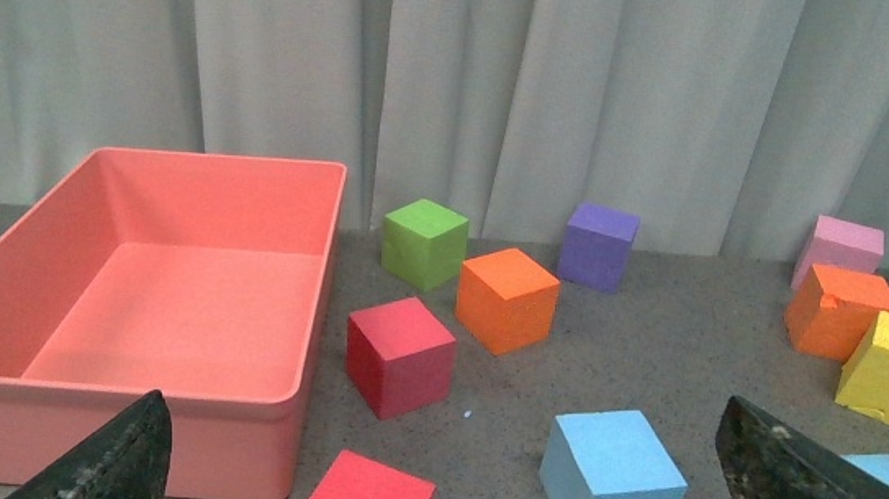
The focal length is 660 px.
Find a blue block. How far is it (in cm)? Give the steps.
Position in the image: (614, 485)
Endpoints: (544, 484), (680, 473)
Size in pixels = √((680 - 544)² + (484 - 473)²) = 136 px
Physical size ≈ 8.5 cm
Distance from the camera = focal length · physical size / size in pixels = 660 · 8.5 / 136 = 41.2 cm
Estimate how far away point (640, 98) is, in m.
0.659
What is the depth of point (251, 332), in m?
0.570
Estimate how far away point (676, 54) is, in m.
0.627
